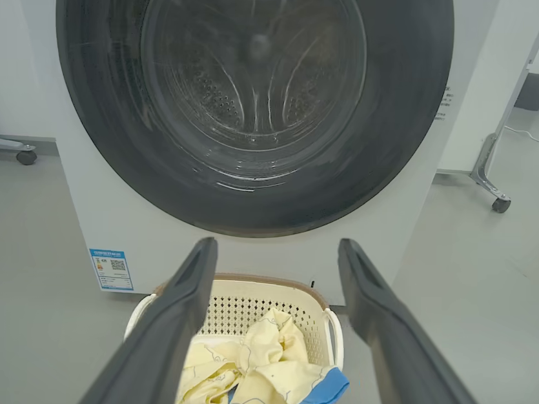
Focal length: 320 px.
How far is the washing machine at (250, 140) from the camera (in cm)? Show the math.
Physical size ≈ 57.7 cm
Endpoints: (56, 140), (446, 140)
Size in pixels = 446 - 56 = 390 px
Distance from the camera = focal length · physical size / size in pixels = 320 · 57.7 / 390 = 47.3 cm
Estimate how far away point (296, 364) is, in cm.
43.6
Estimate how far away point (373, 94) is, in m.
0.415
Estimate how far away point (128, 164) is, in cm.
45.4
